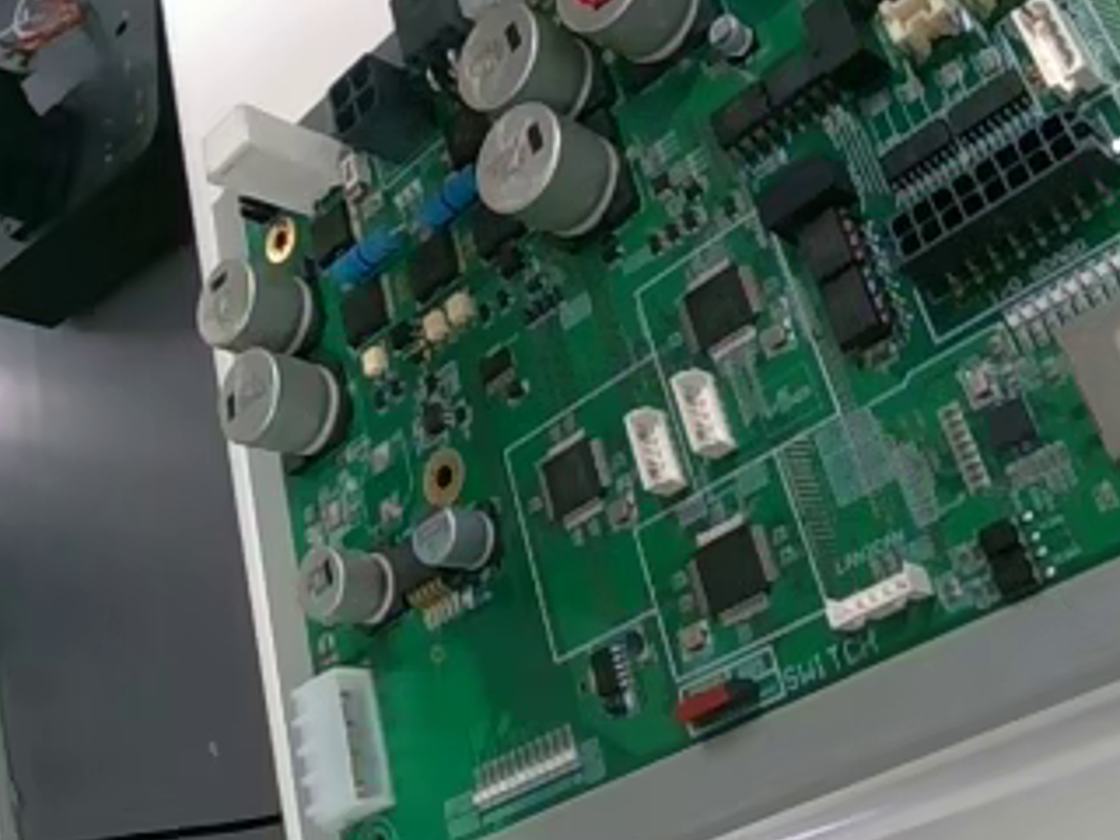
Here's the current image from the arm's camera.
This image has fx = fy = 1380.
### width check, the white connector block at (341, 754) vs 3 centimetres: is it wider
No.

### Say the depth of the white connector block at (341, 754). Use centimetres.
I'd say 22.3 centimetres.

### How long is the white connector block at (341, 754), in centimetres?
Roughly 2.5 centimetres.

